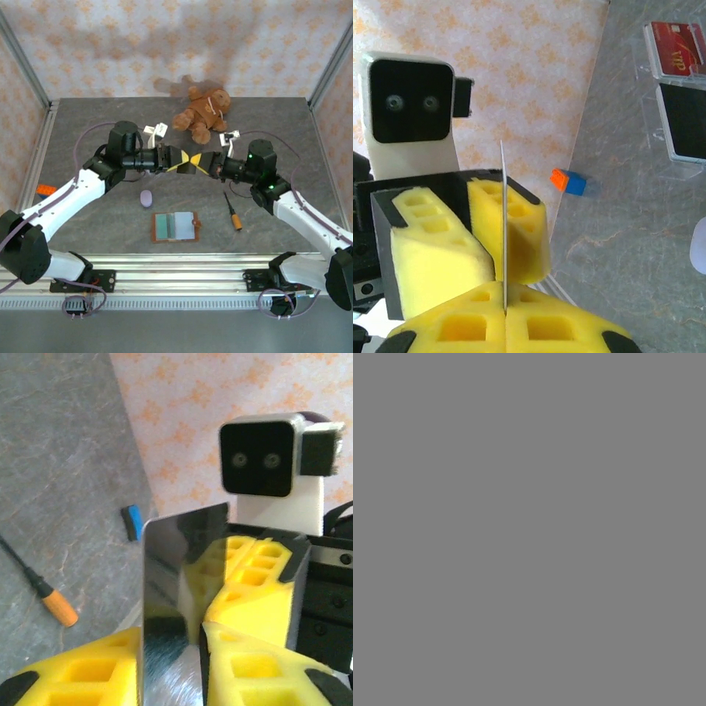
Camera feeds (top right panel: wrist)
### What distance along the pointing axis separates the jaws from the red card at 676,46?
Around 29.0 centimetres forward.

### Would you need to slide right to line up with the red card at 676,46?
yes

